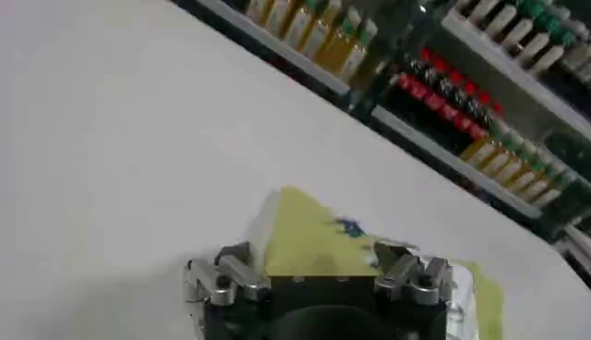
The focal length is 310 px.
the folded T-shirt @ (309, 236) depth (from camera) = 28 centimetres.
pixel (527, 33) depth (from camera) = 100 centimetres.
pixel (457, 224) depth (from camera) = 51 centimetres.
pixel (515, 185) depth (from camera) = 124 centimetres.
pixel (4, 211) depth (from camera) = 16 centimetres.
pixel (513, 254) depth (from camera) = 56 centimetres.
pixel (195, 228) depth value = 22 centimetres.
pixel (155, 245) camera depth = 19 centimetres.
